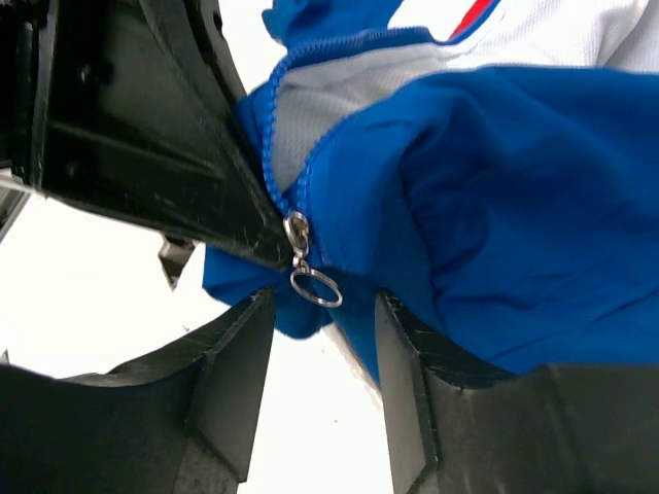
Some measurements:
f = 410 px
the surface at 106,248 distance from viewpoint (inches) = 21.8
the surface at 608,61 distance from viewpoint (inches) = 10.6
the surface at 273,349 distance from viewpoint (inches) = 14.3
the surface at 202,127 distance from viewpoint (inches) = 4.8
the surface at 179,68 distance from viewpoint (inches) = 4.4
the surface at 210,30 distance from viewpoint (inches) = 5.1
